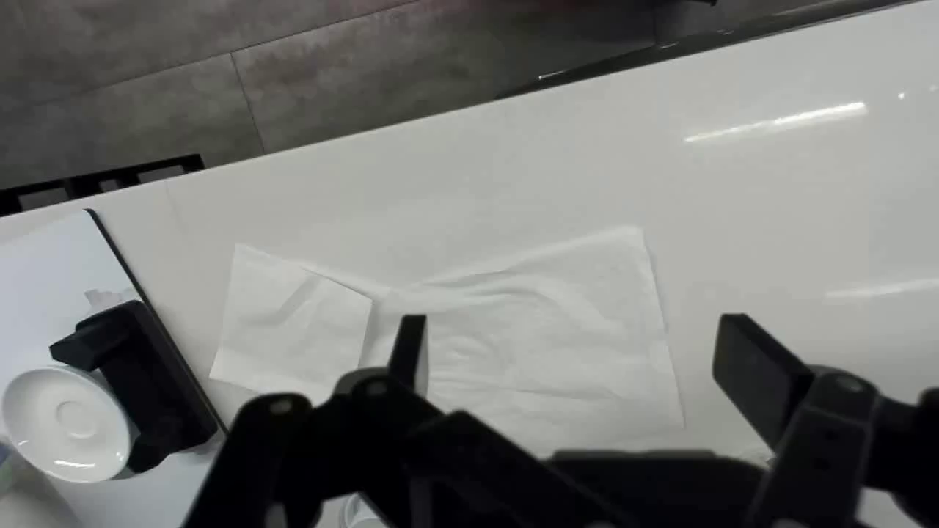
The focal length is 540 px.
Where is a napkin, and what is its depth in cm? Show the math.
Pixel: (294, 323)
Edge pixels: (224, 315), (362, 347)
Apparent span = √((362 - 224)² + (347 - 315)²) = 142 px
Physical span ≈ 12.0 cm
Depth = focal length · physical span / apparent span = 540 · 12.0 / 142 = 45.6 cm
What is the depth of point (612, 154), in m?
0.375
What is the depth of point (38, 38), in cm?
132.4
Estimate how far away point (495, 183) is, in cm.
39.1
